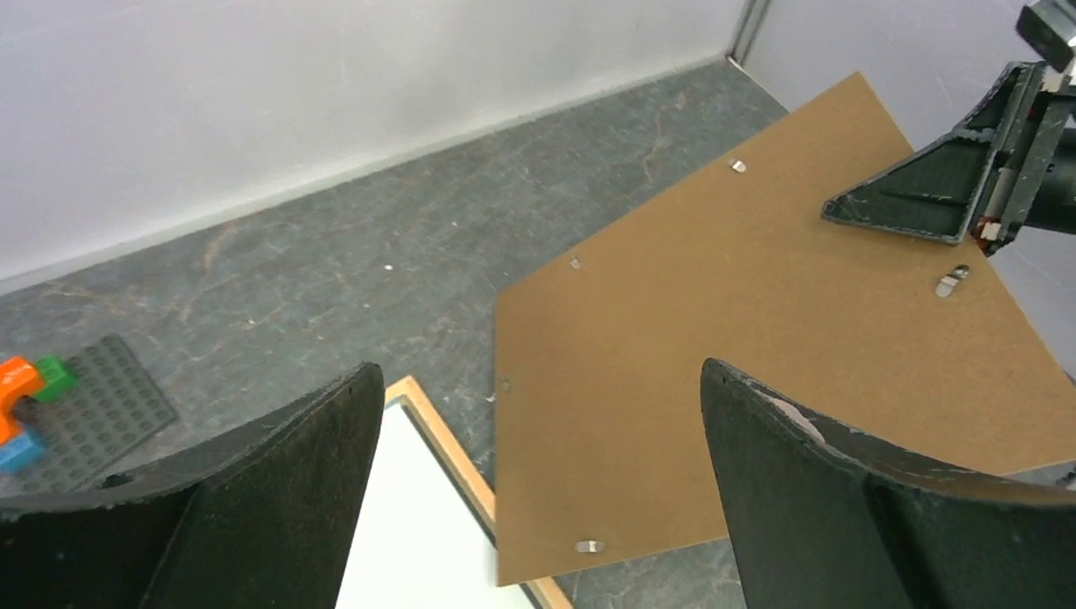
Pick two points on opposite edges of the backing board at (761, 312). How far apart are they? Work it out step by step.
Real span ≈ 40.7 cm
Edges: (497, 371), (987, 262)
Apparent span = √((987 - 497)² + (371 - 262)²) = 502 px
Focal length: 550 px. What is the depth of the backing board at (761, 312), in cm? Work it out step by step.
Depth = focal length · real span / apparent span = 550 · 40.7 / 502 = 44.6 cm
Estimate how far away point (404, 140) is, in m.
0.731
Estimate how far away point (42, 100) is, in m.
0.501
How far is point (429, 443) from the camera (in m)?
0.540
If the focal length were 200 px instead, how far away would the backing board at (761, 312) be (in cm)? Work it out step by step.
Depth = focal length · real span / apparent span = 200 · 40.7 / 502 = 16.2 cm
